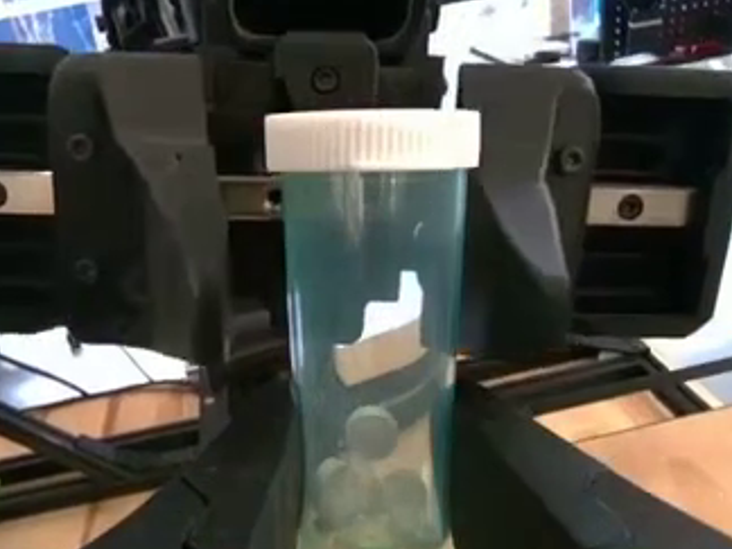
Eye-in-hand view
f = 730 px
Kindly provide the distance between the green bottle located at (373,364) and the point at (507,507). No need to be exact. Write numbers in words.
Twenty-three millimetres.

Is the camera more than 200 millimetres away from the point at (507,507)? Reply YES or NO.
NO.

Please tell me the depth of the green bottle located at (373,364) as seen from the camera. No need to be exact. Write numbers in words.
Ninety-one millimetres.

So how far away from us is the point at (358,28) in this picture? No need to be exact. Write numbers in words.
One hundred sixty-five millimetres.

